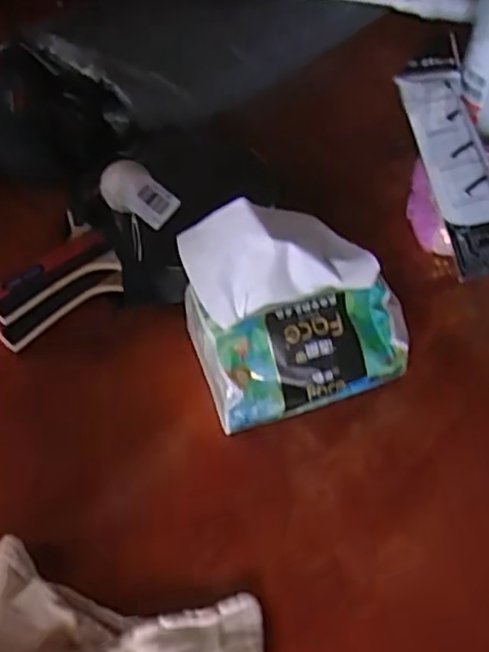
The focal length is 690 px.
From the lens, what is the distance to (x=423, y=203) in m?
0.556

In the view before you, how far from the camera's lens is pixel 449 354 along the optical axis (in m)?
0.500

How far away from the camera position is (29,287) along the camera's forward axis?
0.487m

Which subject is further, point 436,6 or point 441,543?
point 436,6

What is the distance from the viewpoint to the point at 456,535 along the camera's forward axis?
421 millimetres

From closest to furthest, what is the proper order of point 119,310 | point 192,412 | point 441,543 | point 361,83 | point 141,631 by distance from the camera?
point 141,631 → point 441,543 → point 192,412 → point 119,310 → point 361,83

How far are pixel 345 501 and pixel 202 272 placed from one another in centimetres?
17.2

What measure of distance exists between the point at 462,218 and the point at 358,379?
16.2 centimetres

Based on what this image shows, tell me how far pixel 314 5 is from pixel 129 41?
10.26 inches

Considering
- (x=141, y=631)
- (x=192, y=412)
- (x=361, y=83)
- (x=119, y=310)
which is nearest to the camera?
(x=141, y=631)

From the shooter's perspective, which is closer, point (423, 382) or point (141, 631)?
point (141, 631)

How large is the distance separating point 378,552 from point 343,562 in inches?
0.90

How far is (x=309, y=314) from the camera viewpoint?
1.473 feet

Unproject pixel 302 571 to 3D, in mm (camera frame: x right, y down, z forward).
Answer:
(34, 146, 410)

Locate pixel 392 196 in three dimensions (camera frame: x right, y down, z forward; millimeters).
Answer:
(132, -116, 609)

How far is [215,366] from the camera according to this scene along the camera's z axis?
447mm

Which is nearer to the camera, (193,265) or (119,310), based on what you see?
(193,265)

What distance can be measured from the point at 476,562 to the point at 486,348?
16.1 centimetres

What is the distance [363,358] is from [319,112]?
1.103ft

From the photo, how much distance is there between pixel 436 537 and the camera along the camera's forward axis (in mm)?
421

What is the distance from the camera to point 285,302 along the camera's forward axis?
446 millimetres

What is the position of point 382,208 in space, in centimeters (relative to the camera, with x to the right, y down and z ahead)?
(12.3, -10.4, 60.6)

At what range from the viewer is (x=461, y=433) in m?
0.463
